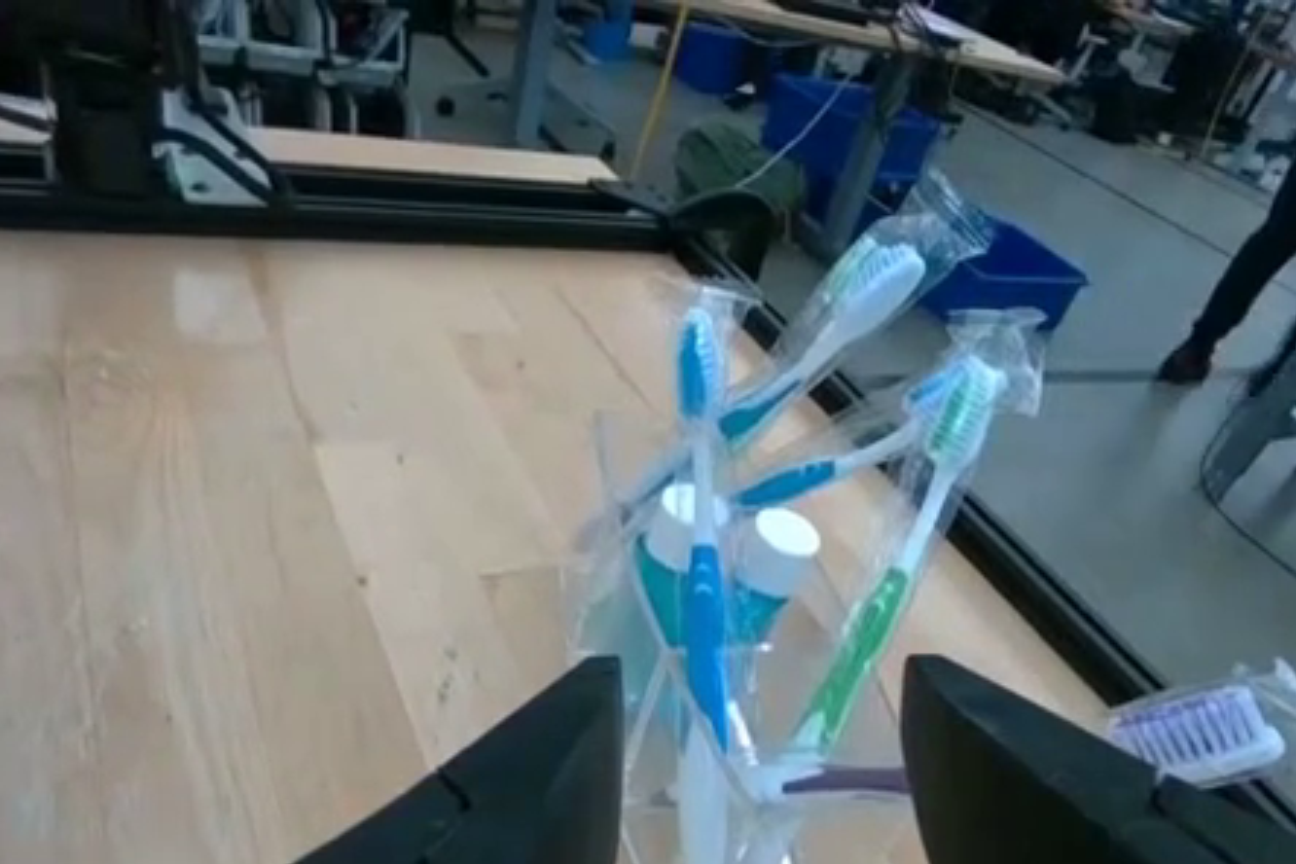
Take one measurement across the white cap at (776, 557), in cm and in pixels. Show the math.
Actual size ~ 2.8 cm
Opposite edges: (765, 592), (792, 512)
Size in pixels = sqrt((792 - 765)**2 + (592 - 512)**2) = 84 px
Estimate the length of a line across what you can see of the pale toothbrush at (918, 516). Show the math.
Actual size ~ 12.6 cm
Opposite edges: (809, 751), (989, 365)
Size in pixels = sqrt((989 - 809)**2 + (751 - 365)**2) = 426 px
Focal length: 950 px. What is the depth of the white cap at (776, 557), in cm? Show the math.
Depth = focal length * actual size / size in pixels = 950 * 2.8 / 84 = 31.7 cm
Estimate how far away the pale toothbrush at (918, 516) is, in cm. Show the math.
Depth = focal length * actual size / size in pixels = 950 * 12.6 / 426 = 28.1 cm
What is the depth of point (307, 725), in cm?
31.7
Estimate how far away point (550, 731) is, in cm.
8.2
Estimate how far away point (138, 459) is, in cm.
39.4
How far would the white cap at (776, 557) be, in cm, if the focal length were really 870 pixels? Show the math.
Depth = focal length * actual size / size in pixels = 870 * 2.8 / 84 = 29.0 cm
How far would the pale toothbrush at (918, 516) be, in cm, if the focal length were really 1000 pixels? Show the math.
Depth = focal length * actual size / size in pixels = 1000 * 12.6 / 426 = 29.6 cm
